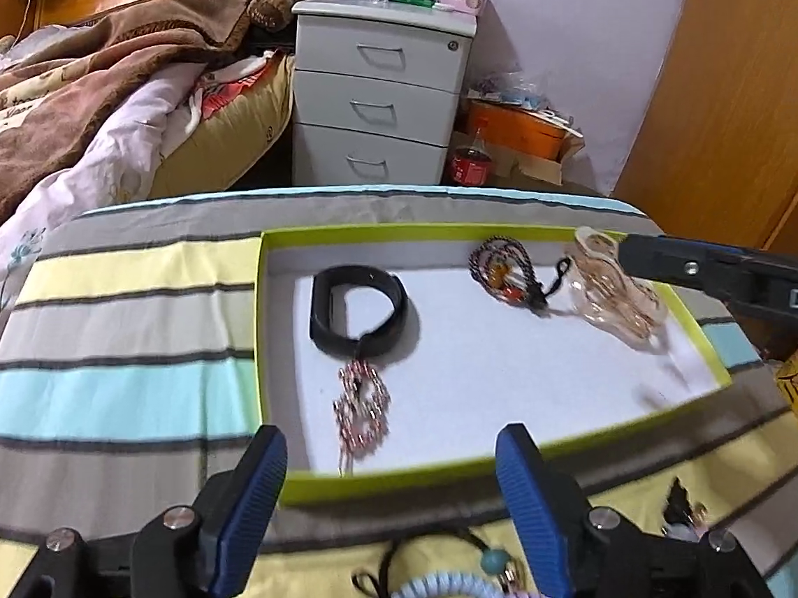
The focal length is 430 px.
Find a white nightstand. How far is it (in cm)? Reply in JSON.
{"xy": [378, 72], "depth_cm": 84.6}
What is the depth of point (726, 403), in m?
0.242
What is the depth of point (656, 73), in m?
1.028
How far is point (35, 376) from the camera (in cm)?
18.5
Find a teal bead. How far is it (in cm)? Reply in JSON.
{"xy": [494, 561], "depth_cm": 15.5}
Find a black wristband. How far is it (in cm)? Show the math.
Pixel: (378, 340)
Opposite edges: (311, 309), (406, 315)
Apparent size = √((406 - 311)² + (315 - 309)²) = 95 px
Actual size ≈ 5.1 cm
Distance from the camera = focal length × actual size / apparent size = 430 × 5.1 / 95 = 23.1 cm
